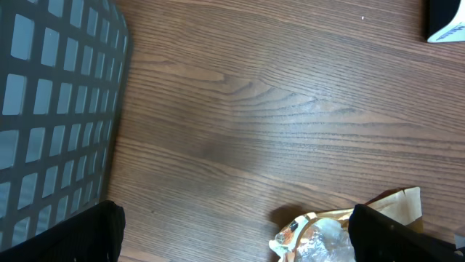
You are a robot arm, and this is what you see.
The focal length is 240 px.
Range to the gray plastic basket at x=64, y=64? The depth is 7.6 inches.
